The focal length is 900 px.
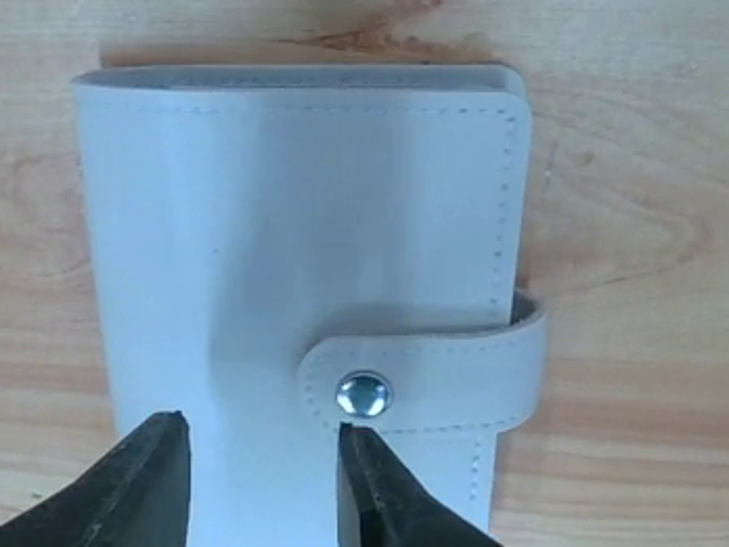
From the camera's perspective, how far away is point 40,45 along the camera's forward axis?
15.8cm

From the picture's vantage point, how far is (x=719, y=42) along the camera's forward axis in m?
0.16

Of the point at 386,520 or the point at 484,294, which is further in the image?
the point at 484,294

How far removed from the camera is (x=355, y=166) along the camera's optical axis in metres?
0.15

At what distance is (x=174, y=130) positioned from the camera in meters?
0.14

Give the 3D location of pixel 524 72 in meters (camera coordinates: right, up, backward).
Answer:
(0.027, 0.034, -0.160)

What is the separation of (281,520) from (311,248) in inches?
2.29

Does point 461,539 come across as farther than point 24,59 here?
No

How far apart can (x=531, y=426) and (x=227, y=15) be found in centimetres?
10.2

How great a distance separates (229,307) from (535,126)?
0.06 metres

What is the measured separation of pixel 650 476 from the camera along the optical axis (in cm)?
19.6

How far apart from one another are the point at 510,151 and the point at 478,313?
2.8 cm

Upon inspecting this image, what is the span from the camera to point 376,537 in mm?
93

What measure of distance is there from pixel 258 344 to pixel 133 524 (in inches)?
2.38

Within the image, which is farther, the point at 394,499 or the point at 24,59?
the point at 24,59

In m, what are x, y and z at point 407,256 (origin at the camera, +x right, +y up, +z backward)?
(0.007, 0.003, -0.152)

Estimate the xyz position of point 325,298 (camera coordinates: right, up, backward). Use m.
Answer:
(-0.007, -0.004, -0.155)

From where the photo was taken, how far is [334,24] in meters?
0.16

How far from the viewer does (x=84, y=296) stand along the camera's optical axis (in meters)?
0.18

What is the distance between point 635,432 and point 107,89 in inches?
4.94

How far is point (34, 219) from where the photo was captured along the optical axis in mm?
172
